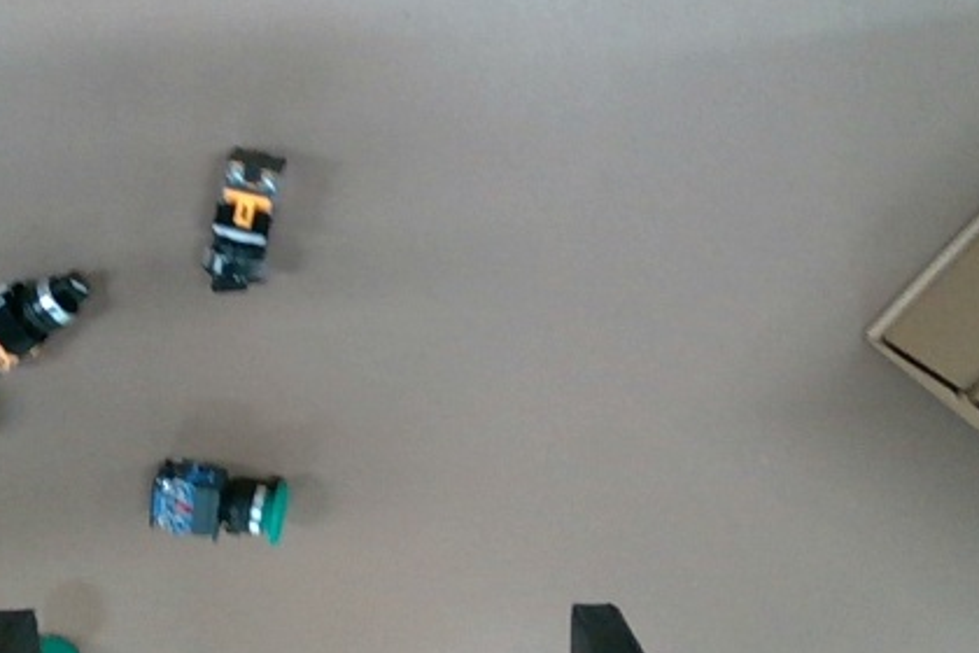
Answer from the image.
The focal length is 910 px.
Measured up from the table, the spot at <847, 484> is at 0 cm.
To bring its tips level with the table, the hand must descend 35 cm.
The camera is 49 cm above the table.
